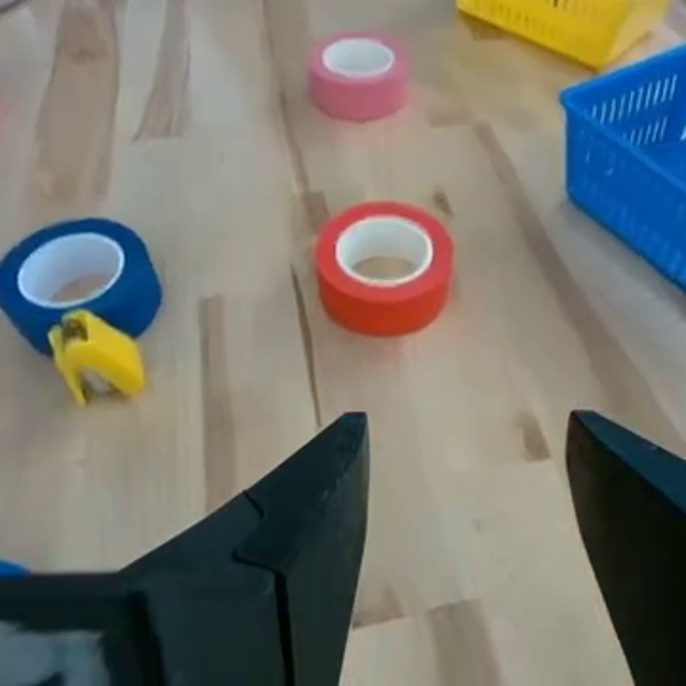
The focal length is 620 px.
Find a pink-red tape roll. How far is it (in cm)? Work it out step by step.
Position in the image: (357, 63)
Edge pixels: (309, 77), (406, 77)
Size in the image = 406 - 309 = 97 px
Actual size ≈ 5.7 cm
Distance from the camera = focal length × actual size / size in the image = 620 × 5.7 / 97 = 36.4 cm
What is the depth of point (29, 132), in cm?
35.1
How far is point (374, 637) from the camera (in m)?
0.201
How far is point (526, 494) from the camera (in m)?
0.234
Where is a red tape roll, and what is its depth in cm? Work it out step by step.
Position in the image: (382, 229)
Edge pixels: (317, 268), (450, 268)
Size in the image = 450 - 317 = 133 px
Actual size ≈ 5.7 cm
Distance from the camera = focal length × actual size / size in the image = 620 × 5.7 / 133 = 26.6 cm
